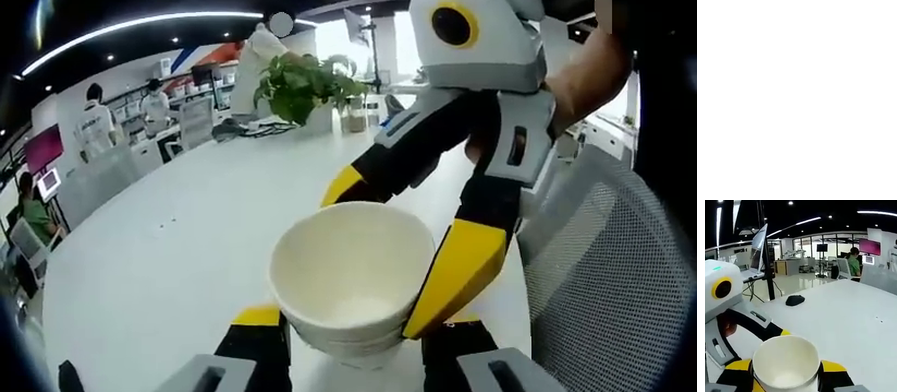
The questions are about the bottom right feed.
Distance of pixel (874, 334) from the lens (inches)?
12.6in
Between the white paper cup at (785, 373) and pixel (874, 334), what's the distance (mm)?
355mm
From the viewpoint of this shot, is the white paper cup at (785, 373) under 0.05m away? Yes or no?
no
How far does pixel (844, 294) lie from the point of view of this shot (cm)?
66.7cm
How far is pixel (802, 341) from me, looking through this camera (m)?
0.125m
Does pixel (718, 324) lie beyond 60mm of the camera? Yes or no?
yes
